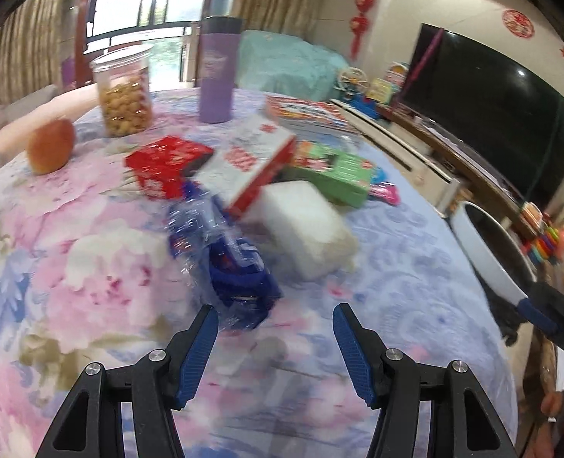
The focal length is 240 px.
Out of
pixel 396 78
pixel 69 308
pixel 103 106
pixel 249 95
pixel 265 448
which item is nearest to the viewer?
pixel 265 448

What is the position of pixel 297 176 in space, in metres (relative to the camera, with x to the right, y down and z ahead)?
(0.019, -0.062, 0.283)

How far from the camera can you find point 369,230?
284 mm

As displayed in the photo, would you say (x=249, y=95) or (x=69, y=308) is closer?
(x=69, y=308)

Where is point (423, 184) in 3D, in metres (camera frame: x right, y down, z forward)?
(0.852, -0.284, 1.282)

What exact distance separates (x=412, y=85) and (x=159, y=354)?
1898 mm

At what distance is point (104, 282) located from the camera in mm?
172

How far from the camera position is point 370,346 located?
0.264 ft

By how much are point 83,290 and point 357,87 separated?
2122 millimetres

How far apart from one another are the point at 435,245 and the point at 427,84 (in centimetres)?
156.9

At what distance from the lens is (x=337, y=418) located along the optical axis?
0.131 meters

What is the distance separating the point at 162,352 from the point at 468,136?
66.19 inches

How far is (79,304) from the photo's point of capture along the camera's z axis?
0.494 feet

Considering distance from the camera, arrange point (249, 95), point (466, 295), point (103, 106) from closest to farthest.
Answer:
point (466, 295)
point (103, 106)
point (249, 95)

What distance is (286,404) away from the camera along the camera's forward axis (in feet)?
0.444

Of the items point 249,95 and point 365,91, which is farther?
point 365,91

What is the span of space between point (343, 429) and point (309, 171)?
0.258 meters

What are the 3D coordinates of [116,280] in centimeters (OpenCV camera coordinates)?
(-14.6, 4.3, 17.6)

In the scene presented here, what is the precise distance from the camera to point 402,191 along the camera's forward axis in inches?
15.15

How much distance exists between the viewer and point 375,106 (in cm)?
149.6

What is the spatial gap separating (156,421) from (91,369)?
3.8cm

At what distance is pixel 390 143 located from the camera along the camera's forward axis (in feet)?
4.685

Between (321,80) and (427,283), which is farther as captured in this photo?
(321,80)
